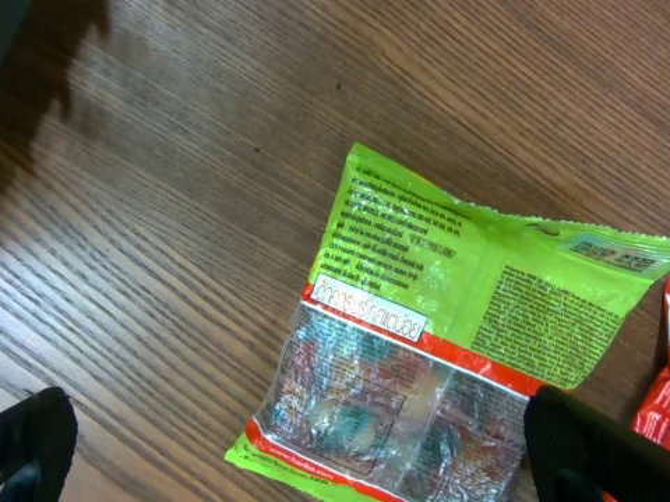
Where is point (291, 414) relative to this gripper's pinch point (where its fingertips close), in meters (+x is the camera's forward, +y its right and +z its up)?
(0.107, -0.012, -0.040)

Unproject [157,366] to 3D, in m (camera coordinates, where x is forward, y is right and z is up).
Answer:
(0.221, -0.089, -0.058)

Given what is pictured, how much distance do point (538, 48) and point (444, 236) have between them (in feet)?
0.304

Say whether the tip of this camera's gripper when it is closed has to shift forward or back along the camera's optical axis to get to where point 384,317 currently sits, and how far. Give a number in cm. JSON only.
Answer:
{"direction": "forward", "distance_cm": 10.0}

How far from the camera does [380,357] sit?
196mm

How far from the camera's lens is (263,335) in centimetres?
22.0

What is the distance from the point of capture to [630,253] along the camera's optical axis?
190mm

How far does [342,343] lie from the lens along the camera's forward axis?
0.197 meters

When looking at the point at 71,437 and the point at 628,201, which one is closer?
the point at 71,437

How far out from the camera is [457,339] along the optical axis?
0.634 feet

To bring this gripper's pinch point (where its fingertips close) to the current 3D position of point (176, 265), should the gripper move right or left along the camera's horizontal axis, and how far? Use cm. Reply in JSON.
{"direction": "left", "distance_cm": 6.8}

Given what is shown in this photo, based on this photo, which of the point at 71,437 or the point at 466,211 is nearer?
the point at 71,437

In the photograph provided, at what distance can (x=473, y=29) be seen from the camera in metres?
0.199

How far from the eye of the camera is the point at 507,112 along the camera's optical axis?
205 mm

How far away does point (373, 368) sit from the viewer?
196mm

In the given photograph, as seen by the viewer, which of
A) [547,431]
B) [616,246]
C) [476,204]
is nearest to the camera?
[547,431]

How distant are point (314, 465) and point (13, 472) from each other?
149mm

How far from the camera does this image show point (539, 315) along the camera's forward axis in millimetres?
195

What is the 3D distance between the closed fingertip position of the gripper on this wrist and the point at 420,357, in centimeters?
11.0

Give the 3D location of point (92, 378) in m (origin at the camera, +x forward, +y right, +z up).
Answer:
(0.221, -0.123, -0.065)

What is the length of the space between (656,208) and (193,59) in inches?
8.64

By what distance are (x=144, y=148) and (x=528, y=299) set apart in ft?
0.594

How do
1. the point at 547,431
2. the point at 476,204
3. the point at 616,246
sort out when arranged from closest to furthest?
the point at 547,431 < the point at 616,246 < the point at 476,204

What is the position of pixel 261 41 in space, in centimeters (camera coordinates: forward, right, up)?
(19.7, -3.2, 9.2)

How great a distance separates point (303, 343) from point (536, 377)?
0.100 meters

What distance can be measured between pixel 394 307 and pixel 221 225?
0.088 metres

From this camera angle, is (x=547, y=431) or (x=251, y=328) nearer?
(x=547, y=431)
